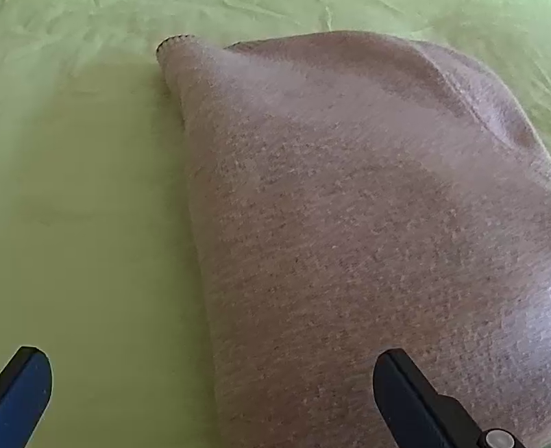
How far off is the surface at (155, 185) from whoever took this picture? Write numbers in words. two hundred thirty millimetres
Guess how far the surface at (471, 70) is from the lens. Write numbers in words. two hundred sixty-five millimetres
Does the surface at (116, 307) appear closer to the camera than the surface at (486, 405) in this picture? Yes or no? no
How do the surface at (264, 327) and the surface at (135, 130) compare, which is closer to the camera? the surface at (264, 327)
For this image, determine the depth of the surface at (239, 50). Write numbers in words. two hundred ninety-four millimetres
